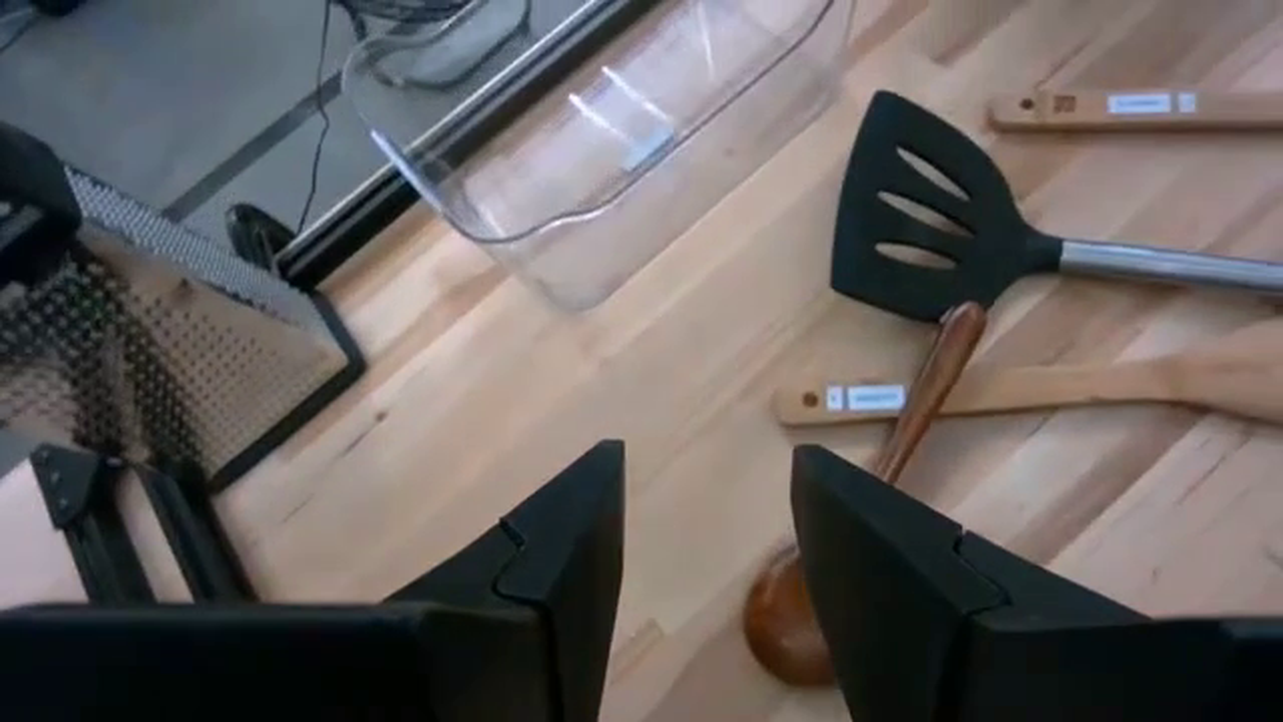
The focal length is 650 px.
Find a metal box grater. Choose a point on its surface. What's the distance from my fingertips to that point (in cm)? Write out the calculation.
Where the fingertips would meet: pixel (706, 480), depth ≈ 11.0 cm
Metal box grater: pixel (175, 359), depth ≈ 33.0 cm
Ahead = object depth − fingertip depth = 33.0 − 11.0 = 22.0 cm
Right of the fingertips ≈ -25.1 cm
Down from the fingertips ≈ -2.3 cm
Straight-line distance = √(ahead² + right² + down²) = √(22.0² + (-25.1)² + (-2.3)²) = 33.5 cm
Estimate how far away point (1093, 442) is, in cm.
31.4
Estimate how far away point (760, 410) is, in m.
0.353
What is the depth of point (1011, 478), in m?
0.317
